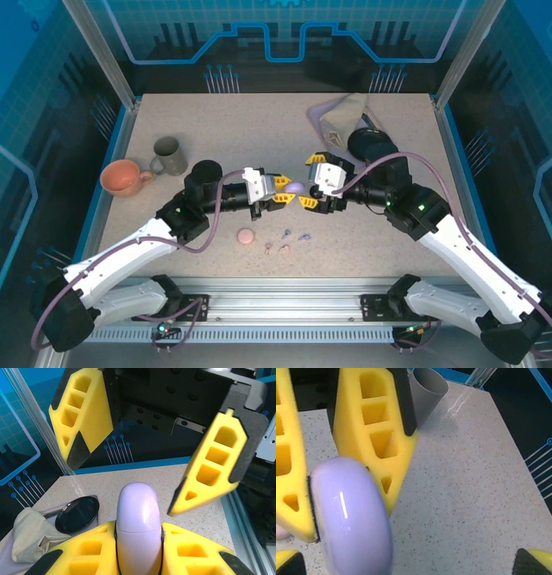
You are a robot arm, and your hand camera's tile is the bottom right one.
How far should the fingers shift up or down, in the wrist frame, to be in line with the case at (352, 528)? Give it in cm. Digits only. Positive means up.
1.6
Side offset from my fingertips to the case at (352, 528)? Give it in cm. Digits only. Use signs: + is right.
-1.7
